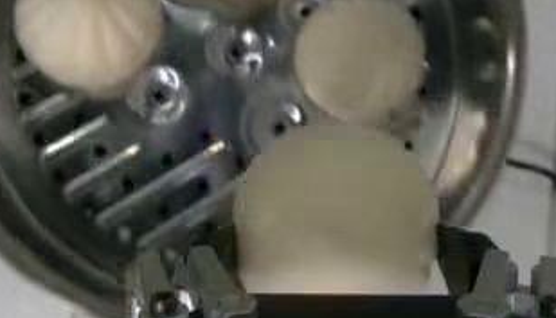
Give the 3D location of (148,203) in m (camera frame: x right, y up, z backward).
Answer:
(-0.071, -0.024, -0.336)

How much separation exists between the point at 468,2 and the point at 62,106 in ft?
0.77

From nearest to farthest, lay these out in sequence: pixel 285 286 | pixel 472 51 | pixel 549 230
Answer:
1. pixel 285 286
2. pixel 472 51
3. pixel 549 230

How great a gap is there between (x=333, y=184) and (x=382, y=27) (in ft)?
0.40

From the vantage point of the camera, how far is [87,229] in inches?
12.96

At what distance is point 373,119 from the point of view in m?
0.33

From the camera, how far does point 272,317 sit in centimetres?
16.0

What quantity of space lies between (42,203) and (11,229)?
0.05 metres

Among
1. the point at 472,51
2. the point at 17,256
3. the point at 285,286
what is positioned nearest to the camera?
the point at 285,286

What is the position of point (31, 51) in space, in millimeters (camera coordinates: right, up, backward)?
(-125, 55, -302)

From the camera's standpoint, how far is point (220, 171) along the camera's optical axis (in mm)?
341

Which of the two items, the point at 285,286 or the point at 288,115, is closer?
the point at 285,286

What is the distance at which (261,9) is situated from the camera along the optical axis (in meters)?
0.35

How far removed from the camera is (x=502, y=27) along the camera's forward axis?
29.3cm

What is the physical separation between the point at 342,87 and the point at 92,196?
0.491 feet

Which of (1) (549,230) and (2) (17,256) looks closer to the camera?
(2) (17,256)

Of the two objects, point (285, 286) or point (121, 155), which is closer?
point (285, 286)

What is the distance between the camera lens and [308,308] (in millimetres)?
163

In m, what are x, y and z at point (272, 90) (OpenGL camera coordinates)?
(-0.003, 0.041, -0.347)

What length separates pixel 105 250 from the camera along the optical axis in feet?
1.07

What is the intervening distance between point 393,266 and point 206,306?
3.33 inches

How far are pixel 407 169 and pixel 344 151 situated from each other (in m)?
0.03

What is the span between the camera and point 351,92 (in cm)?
31.9
